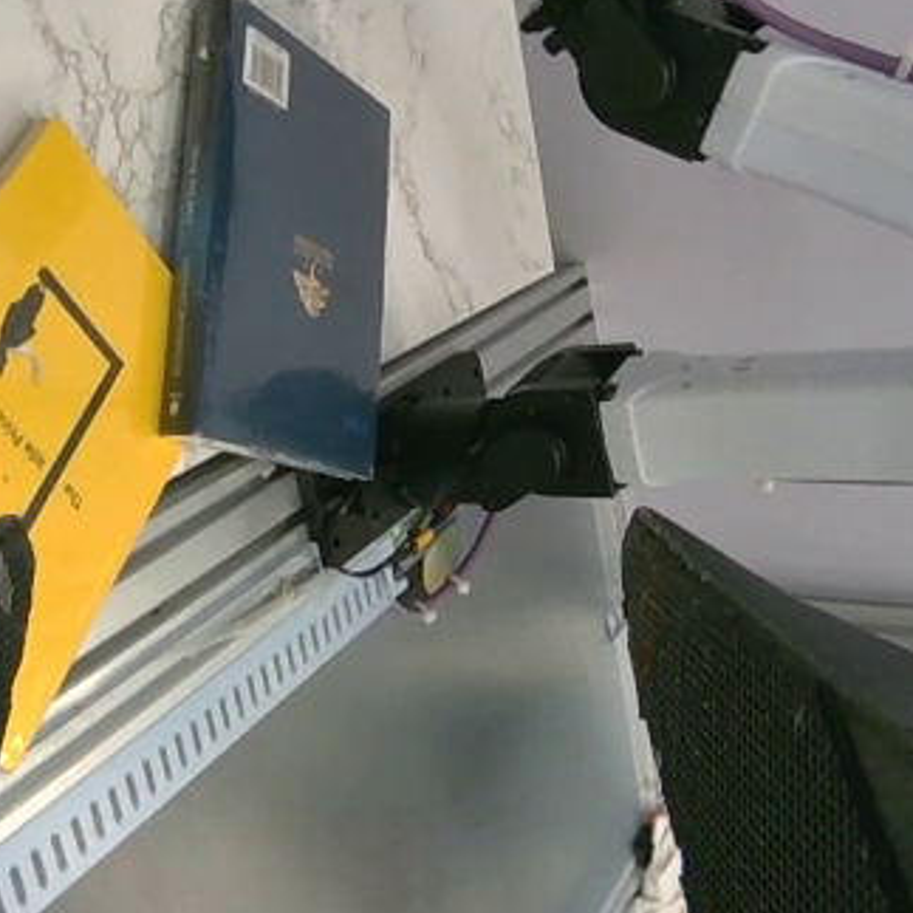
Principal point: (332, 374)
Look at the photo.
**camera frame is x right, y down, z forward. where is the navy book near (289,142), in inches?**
-0.9, -4.6, 22.2

